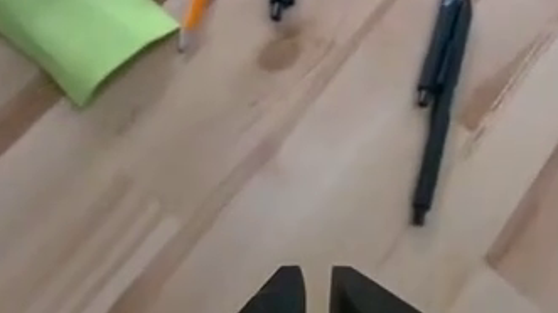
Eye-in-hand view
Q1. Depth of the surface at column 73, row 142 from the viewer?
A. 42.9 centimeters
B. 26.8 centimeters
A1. B.

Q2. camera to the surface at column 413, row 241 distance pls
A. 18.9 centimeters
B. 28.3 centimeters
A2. B.

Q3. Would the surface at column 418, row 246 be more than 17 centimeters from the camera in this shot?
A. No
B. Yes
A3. B.

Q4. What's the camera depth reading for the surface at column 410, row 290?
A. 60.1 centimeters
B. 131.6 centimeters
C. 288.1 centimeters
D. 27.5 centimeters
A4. D.

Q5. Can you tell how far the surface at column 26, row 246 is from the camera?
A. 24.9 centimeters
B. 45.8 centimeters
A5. A.

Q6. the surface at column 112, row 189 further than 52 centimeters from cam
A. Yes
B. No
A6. B.

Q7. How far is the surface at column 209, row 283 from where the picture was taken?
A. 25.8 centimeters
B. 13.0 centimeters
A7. A.

